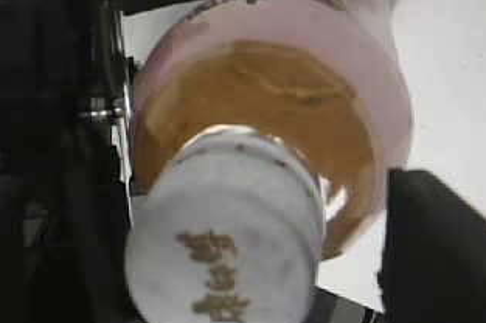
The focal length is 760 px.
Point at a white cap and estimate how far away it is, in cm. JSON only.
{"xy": [225, 244], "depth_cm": 10.9}
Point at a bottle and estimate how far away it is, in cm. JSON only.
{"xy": [274, 120], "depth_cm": 13.8}
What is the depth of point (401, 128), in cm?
16.1
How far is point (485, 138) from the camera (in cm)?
32.3
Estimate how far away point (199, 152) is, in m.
0.12
